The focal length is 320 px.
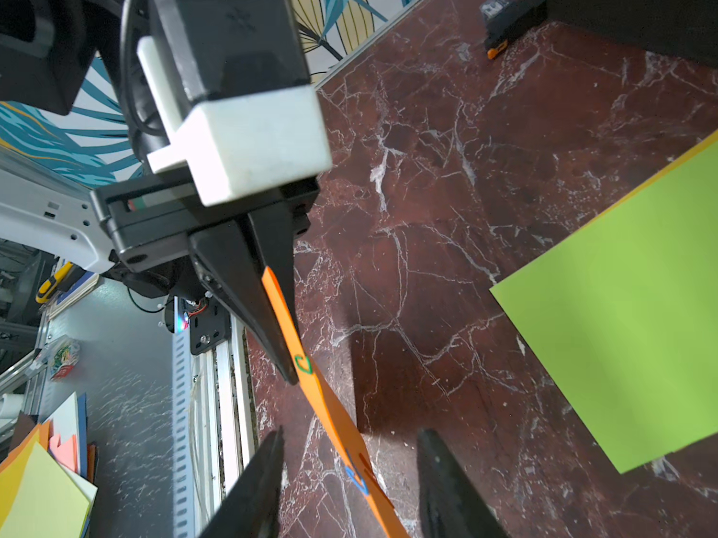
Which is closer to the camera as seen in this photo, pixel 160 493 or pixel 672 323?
pixel 672 323

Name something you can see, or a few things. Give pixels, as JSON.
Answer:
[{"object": "blue paperclip", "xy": [356, 477]}]

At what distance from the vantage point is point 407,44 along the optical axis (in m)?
0.468

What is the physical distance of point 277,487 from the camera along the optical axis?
0.289 feet

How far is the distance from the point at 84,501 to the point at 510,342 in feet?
1.832

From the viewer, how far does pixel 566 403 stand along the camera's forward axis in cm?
25.6

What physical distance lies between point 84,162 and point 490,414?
0.789 m

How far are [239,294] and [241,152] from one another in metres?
0.078

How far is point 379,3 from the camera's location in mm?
545

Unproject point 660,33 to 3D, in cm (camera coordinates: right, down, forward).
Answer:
(26.1, -19.1, 28.5)

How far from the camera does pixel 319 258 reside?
0.417 m

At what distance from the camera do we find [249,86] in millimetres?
73

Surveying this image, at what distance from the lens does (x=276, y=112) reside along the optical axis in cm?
7.7

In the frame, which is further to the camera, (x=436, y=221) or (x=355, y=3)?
(x=355, y=3)

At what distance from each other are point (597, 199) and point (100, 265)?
0.502m

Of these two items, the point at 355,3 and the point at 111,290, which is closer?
the point at 355,3

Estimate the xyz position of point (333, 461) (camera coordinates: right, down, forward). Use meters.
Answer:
(-0.026, 0.180, 0.326)

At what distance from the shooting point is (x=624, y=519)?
0.224m
